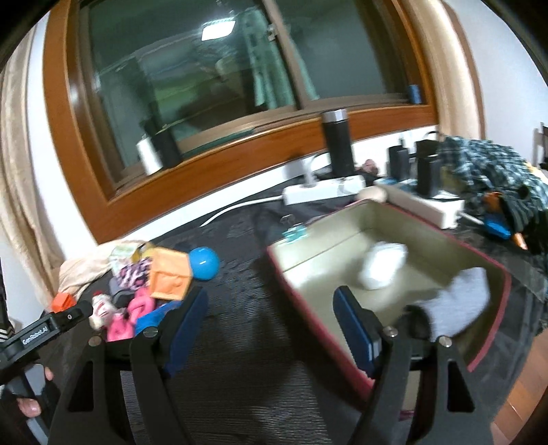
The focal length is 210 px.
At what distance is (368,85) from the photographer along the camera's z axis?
29.30 inches

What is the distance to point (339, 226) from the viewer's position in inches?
11.78

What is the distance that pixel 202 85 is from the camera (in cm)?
66.7

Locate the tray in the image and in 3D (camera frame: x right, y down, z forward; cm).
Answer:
[419,277], at (18.5, 5.3, 20.8)

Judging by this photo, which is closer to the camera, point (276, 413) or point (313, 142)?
point (276, 413)

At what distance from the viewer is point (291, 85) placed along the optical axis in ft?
2.053

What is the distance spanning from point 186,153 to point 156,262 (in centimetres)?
42.3

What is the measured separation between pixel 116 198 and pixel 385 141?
3.213 feet

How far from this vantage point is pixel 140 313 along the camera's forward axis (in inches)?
10.57

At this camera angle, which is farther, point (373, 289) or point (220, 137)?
point (220, 137)

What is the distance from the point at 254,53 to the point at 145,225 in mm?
802

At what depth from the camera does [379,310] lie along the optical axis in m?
0.196

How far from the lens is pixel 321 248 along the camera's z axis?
0.995 ft

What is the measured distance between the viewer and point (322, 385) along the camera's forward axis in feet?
0.490

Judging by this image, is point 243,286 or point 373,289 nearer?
point 373,289

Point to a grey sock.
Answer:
[456,301]

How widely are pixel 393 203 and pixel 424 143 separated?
0.467m

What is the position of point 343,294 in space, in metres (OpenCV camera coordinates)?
(0.038, 0.032, 0.102)

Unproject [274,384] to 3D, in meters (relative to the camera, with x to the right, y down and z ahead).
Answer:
(0.005, 0.143, 0.162)
